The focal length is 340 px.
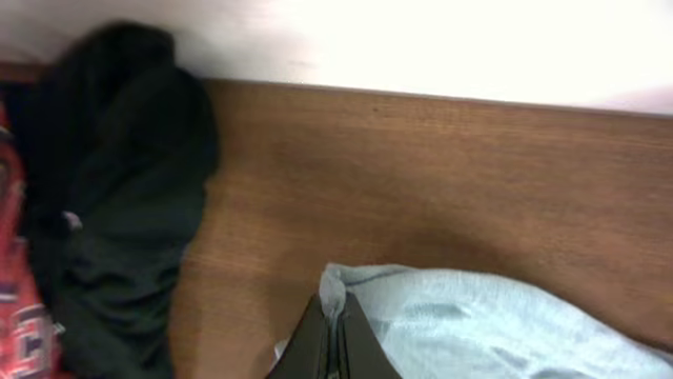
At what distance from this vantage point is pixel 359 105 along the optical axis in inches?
10.33

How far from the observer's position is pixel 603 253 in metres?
0.22

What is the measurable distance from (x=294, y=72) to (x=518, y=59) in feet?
0.50

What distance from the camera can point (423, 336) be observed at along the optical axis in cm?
21.1

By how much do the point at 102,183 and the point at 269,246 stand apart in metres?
0.12

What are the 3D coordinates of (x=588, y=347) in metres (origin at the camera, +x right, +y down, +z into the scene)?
(0.150, 0.094, 0.201)

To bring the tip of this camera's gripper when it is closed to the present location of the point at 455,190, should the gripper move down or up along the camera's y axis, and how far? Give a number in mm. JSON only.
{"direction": "up", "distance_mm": 34}

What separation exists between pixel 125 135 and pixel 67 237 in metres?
0.08

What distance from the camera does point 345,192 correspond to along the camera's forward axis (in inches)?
9.73

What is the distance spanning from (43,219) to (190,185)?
0.319 ft

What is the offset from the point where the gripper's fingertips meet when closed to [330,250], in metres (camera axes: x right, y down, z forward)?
(-0.004, 0.008, 0.143)

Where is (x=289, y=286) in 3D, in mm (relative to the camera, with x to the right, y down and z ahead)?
(-33, 66, 235)

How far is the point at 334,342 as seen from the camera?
7.5 cm

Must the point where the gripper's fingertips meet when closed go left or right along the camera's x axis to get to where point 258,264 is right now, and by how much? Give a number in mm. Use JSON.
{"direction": "left", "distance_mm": 55}

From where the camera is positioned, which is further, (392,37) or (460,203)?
(460,203)

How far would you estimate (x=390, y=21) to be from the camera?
0.19m

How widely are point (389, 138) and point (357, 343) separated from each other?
20.3cm

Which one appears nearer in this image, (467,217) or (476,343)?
(476,343)

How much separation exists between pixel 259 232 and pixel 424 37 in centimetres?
16.9

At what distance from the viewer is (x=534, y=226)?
226 millimetres

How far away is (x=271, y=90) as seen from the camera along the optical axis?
0.28 m

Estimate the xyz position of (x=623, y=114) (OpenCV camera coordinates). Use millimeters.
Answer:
(201, -54, 238)

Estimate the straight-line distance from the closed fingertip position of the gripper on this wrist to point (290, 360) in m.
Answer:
0.04

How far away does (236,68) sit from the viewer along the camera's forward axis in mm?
268
